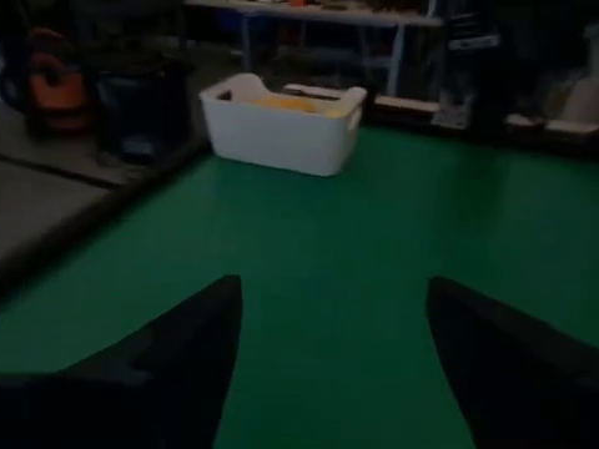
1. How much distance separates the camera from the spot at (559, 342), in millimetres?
~69 mm
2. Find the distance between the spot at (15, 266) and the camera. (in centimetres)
~34.7 cm
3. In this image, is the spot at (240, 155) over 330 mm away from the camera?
yes
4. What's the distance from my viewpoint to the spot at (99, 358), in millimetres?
~64 mm
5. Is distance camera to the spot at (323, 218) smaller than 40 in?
yes
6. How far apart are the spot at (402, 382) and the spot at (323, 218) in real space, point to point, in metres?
~0.206 m
